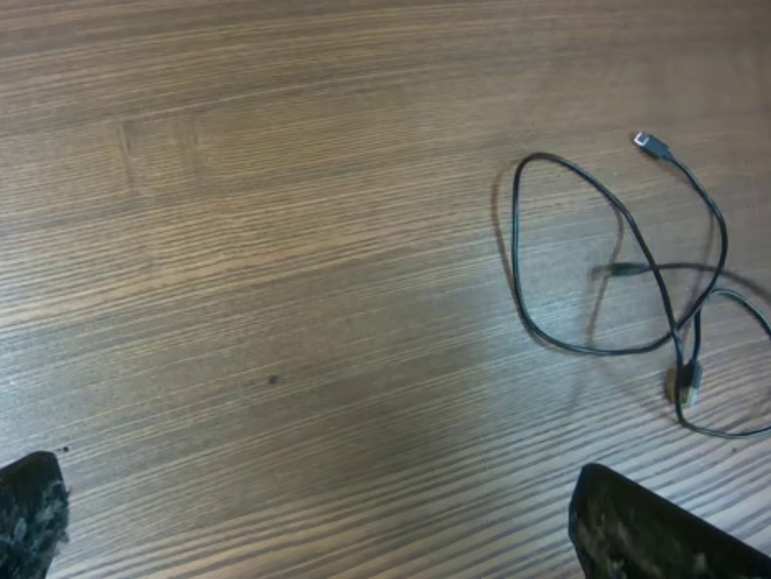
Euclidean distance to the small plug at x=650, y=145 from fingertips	39.5 centimeters
